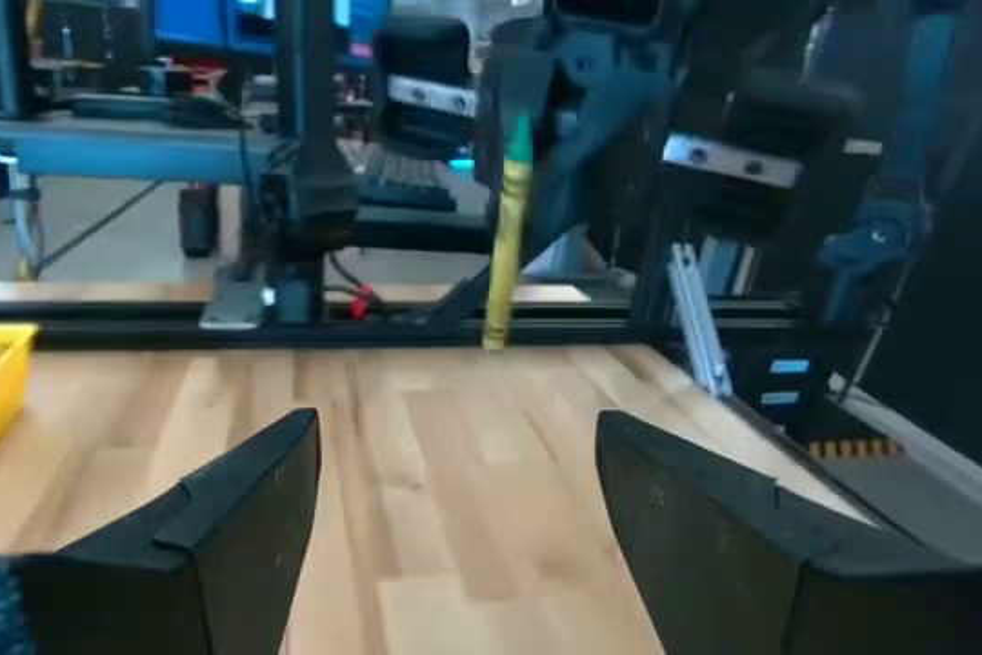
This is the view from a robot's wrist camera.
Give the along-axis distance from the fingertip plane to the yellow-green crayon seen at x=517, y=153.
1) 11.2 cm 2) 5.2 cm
1
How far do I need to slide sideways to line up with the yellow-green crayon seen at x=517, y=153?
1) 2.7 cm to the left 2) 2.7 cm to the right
2
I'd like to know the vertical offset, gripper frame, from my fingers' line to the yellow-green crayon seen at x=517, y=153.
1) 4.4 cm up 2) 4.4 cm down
1
